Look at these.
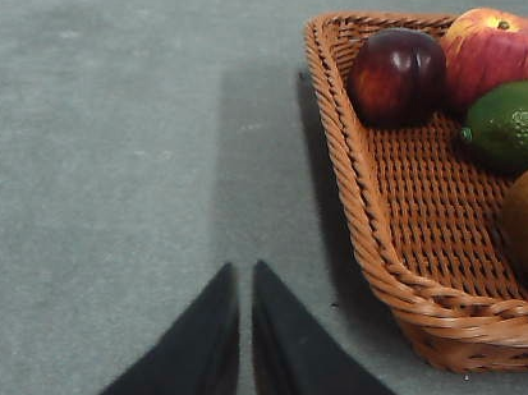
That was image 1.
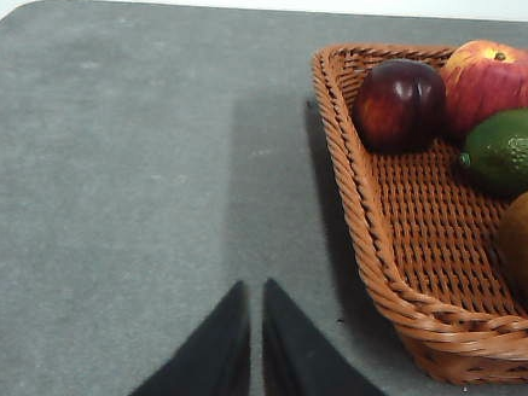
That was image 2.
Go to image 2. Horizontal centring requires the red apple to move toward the left.
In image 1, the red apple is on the right.
